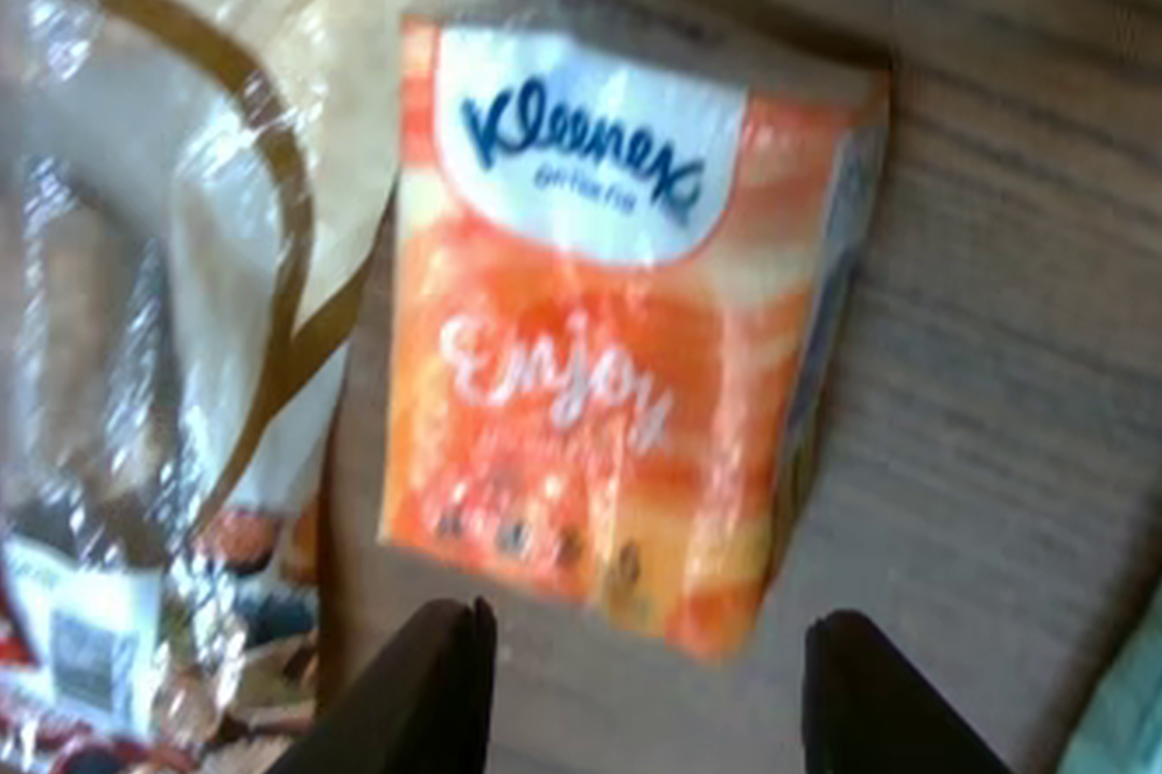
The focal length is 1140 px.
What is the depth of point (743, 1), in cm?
13.9
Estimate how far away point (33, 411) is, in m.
0.16
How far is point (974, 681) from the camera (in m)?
0.16
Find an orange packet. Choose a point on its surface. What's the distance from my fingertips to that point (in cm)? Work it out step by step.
Where the fingertips would meet: pixel (652, 665), depth: about 9.5 cm
Orange packet: pixel (638, 148), depth: about 12.3 cm
Ahead = object depth - fingertip depth = 12.3 - 9.5 = 2.8 cm
Right of the fingertips: about -0.2 cm
Down from the fingertips: about -4.6 cm
Total distance = sqrt(ahead^2 + right^2 + down^2) = sqrt(2.8^2 + (-0.2)^2 + (-4.6)^2) = 5.4 cm
